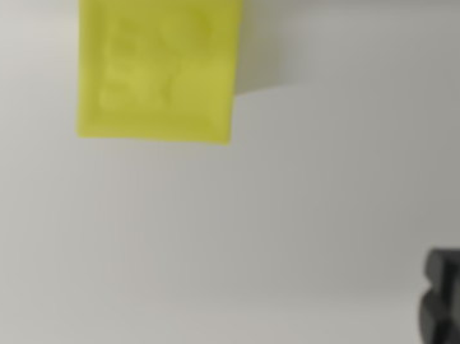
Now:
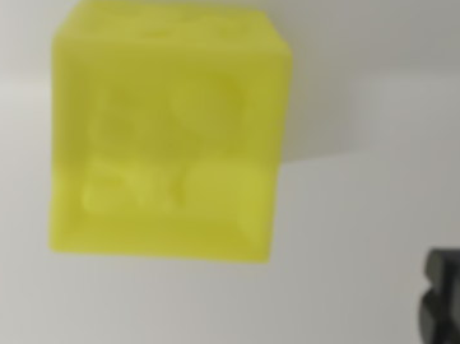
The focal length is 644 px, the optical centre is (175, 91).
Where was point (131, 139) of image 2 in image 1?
[133, 55]
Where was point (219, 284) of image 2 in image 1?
[201, 188]
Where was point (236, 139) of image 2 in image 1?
[206, 54]
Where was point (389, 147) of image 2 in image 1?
[327, 78]
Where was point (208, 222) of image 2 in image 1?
[187, 115]
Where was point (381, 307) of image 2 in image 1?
[326, 206]
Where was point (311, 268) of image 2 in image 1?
[271, 175]
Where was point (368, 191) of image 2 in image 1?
[313, 113]
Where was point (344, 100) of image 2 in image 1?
[292, 41]
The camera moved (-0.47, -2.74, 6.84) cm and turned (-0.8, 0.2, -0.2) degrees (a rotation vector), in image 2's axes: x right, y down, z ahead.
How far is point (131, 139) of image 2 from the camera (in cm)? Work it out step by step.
In image 1: (133, 55)
Lens distortion: small
Corrected for the turn = (133, 55) rotated by (0.8, -0.2, 0.2) degrees = (131, 46)
Parallax in y = 46 - 139 = -93 px
Pixels from centre = 46 - 91 = -45 px
Depth = (focal length * move down - pixels from centre * move ahead) / parallax = (644 * (-2.74) - (-45) * 6.84) / (-93) = (-1764.56 - (-307.8)) / (-93) = -1456.76 / (-93) = 15.7 cm
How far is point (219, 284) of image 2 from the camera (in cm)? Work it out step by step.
In image 1: (201, 188)
Lens distortion: small
Corrected for the turn = (201, 188) rotated by (0.8, -0.2, 0.2) degrees = (198, 179)
Parallax in y = 179 - 284 = -105 px
Pixels from centre = 179 - 91 = 88 px
Depth = (focal length * move down - pixels from centre * move ahead) / parallax = (644 * (-2.74) - 88 * 6.84) / (-105) = (-1764.56 - 601.92) / (-105) = -2366.48 / (-105) = 22.5 cm
